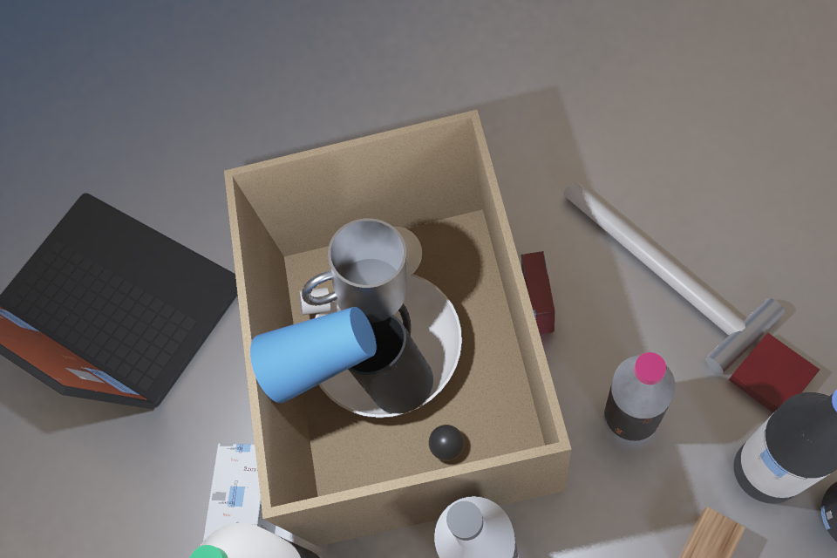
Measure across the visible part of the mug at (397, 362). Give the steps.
Real size: about 7.5 cm
Edges: (360, 384), (419, 350)
Size in pixels = sqrt((419 - 360)^2 + (384 - 350)^2) = 68 px
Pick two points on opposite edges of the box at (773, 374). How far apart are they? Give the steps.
Real size: about 7.6 cm
Edges: (755, 399), (792, 350)
Size in pixels = sqrt((792 - 755)^2 + (399 - 350)^2) = 61 px
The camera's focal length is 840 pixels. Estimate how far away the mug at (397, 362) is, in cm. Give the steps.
Distance from the camera = focal length * real size / size in pixels = 840 * 7.5 / 68 = 92.6 cm
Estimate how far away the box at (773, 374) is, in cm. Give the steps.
Distance from the camera = focal length * real size / size in pixels = 840 * 7.6 / 61 = 104.7 cm
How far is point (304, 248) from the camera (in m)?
1.152
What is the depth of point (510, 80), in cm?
123.6
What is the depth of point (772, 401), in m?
0.976
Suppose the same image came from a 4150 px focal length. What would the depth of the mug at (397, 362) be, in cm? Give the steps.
Distance from the camera = focal length * real size / size in pixels = 4150 * 7.5 / 68 = 457.7 cm
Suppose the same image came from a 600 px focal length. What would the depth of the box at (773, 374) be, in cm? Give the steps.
Distance from the camera = focal length * real size / size in pixels = 600 * 7.6 / 61 = 74.8 cm
